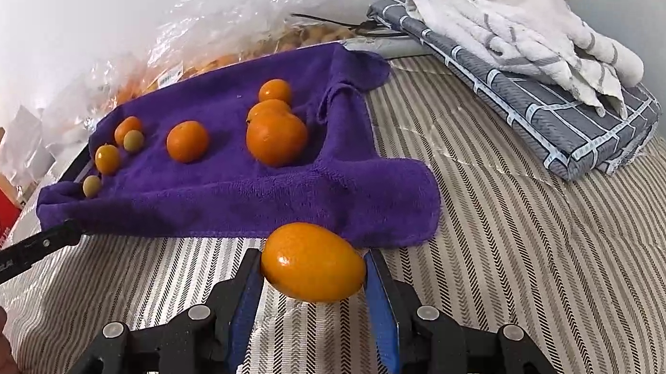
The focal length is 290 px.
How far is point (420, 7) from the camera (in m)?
0.23
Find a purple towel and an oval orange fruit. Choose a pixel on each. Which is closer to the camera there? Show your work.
Purple towel: at (367, 198), depth ≈ 14.3 cm
Oval orange fruit: at (277, 136), depth ≈ 18.6 cm
Compare the depths: 14.3 < 18.6
Answer: purple towel
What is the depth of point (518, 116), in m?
0.16
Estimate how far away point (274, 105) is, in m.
0.22
